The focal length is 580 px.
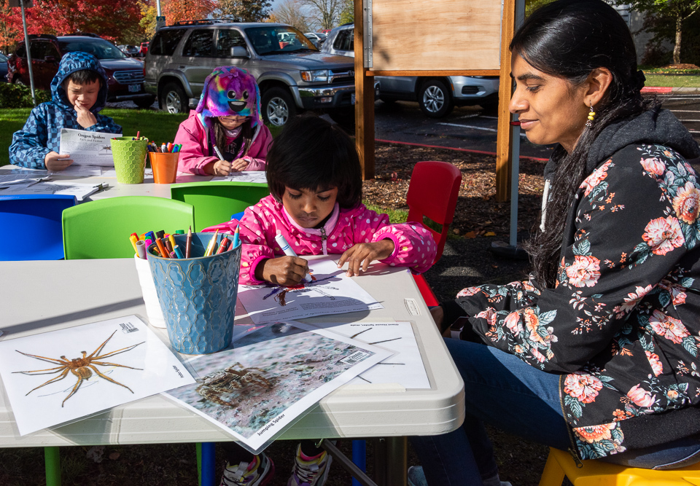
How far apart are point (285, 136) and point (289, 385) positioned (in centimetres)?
116

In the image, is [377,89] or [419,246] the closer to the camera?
[419,246]

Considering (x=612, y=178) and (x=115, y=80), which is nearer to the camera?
(x=612, y=178)

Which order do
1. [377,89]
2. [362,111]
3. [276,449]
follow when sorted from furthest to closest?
[377,89], [362,111], [276,449]

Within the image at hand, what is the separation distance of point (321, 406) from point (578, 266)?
70cm

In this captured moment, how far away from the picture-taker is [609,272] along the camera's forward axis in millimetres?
1288

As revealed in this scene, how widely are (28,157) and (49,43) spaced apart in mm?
12695

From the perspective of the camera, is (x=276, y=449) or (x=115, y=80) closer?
(x=276, y=449)

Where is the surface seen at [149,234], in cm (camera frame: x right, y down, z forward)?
(-42, -2, 123)

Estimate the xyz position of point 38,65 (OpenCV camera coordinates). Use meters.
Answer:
(-7.60, -4.32, 14.08)

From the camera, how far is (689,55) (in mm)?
23812

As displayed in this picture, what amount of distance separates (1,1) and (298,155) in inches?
760

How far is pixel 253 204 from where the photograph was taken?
2.72 metres

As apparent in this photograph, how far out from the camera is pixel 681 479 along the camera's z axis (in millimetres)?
1318

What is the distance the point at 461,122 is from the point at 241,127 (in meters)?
8.05

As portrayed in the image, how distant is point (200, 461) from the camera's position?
6.26 ft

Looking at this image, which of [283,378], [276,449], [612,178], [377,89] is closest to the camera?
[283,378]

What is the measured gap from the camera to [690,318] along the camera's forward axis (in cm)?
133

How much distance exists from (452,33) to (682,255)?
4.66 metres

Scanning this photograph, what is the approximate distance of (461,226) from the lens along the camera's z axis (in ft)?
17.7

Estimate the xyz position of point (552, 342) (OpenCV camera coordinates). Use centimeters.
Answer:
(49, 24, 139)

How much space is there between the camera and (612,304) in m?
1.28

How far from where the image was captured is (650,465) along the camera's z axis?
4.43 feet
